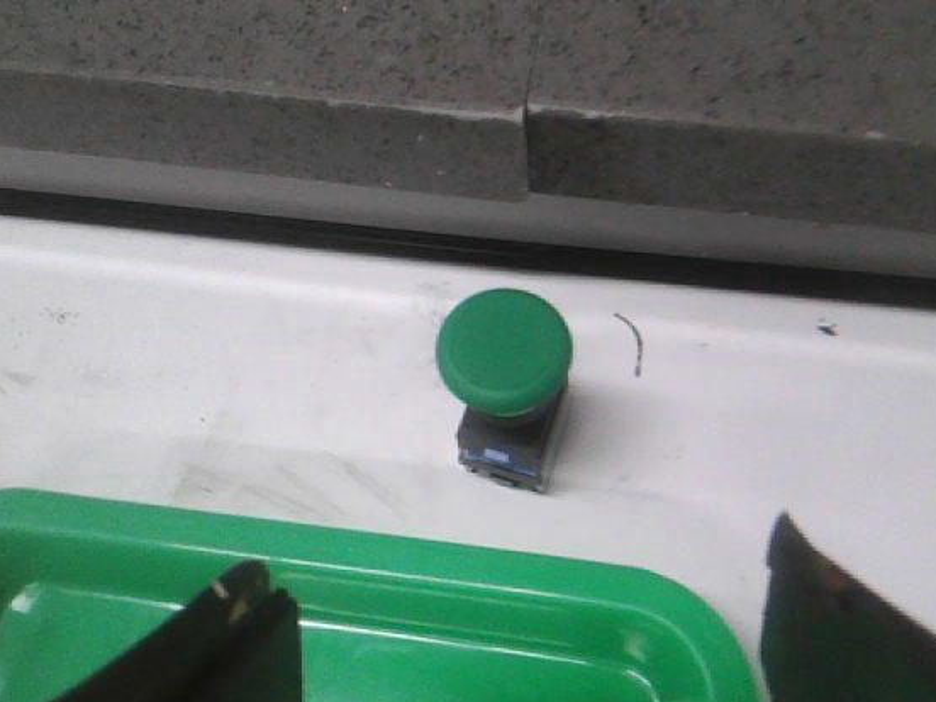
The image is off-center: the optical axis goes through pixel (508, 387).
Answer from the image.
Where in 3D space is the green button, relative to the camera? Use the camera axes x right, y down, z forward and give the answer in cm.
Answer: (-0.1, -1.3, 23.0)
